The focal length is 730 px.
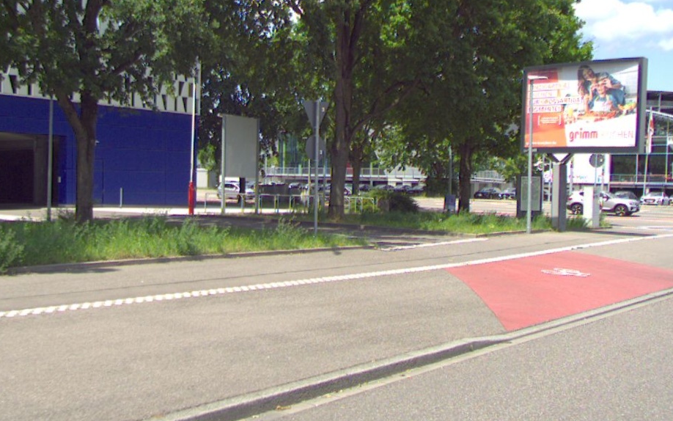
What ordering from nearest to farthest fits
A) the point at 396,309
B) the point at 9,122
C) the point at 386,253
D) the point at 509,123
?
1. the point at 396,309
2. the point at 386,253
3. the point at 9,122
4. the point at 509,123

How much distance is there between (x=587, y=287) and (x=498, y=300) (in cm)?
253

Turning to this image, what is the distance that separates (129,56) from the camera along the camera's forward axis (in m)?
16.3

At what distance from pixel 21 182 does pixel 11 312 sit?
143 feet

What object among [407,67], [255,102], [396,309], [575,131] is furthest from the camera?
[255,102]

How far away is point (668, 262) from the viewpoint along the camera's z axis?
1646 centimetres

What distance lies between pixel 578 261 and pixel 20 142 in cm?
2651

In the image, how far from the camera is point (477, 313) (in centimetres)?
921

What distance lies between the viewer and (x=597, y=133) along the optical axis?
79.3 feet

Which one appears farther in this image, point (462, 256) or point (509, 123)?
point (509, 123)

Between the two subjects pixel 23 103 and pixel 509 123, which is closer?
pixel 23 103

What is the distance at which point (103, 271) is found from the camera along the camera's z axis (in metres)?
10.4

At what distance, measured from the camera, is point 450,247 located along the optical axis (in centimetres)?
1713

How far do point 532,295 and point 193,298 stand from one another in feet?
16.6

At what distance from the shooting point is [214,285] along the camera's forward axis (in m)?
9.77

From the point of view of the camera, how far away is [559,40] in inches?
1288

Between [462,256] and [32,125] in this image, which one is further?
[32,125]

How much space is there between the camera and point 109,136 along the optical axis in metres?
33.1

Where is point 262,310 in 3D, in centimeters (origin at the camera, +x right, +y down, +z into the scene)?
(-85, 108, 819)

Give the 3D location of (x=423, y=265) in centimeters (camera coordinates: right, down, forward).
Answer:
(152, 96, 1357)

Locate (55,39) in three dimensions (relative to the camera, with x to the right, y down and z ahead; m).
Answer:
(-6.58, -3.85, 16.29)

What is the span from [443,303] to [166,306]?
12.3 ft

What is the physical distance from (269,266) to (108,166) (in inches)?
923
